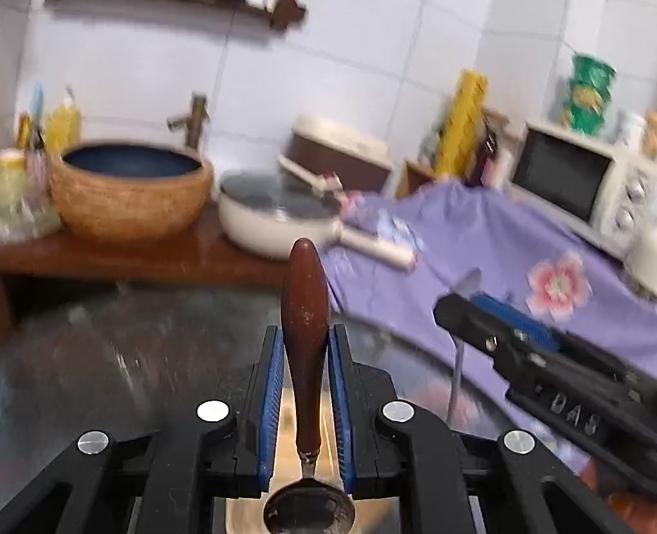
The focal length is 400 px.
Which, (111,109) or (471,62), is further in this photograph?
(471,62)

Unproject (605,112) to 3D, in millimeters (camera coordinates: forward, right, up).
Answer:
(957, 893, 464)

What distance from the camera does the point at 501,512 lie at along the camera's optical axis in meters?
0.057

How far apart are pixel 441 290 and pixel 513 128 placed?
0.644 metres

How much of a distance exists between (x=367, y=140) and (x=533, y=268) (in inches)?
22.13

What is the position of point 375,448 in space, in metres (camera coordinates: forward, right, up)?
(0.073, 0.010, -0.036)

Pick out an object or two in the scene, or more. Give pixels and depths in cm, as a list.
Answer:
- brown wooden-handled metal spoon (307, 381): 11.9 cm

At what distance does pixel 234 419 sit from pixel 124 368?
0.472 meters

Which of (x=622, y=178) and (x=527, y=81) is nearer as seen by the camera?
(x=622, y=178)

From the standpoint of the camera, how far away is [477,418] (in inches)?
21.71

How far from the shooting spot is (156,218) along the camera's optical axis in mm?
713

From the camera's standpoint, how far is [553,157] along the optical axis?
932 mm

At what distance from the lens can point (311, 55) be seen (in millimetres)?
1060

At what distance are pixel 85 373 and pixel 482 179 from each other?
3.625ft

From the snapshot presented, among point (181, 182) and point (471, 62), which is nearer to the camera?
point (181, 182)

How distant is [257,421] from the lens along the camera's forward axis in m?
0.079

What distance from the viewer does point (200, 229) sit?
2.940 ft

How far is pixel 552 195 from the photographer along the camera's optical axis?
3.085 ft
